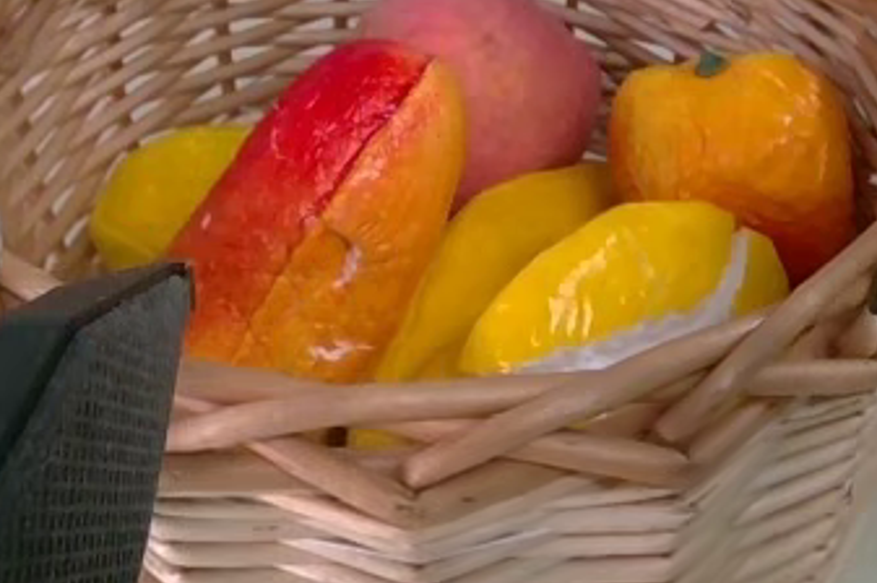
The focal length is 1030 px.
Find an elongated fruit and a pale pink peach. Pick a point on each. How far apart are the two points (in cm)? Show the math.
Elongated fruit: at (342, 209), depth ≈ 19.6 cm
Pale pink peach: at (493, 66), depth ≈ 25.6 cm
Gap in the image plane ≈ 4.9 cm
Depth gap = 25.6 - 19.6 = 6.0 cm
Straight-line distance = sqrt(gap in the image plane^2 + depth gap^2) = sqrt(4.9^2 + 6.0^2) = 7.7 cm
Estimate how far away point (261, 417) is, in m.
0.127
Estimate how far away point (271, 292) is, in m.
0.194
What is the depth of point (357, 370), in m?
0.198
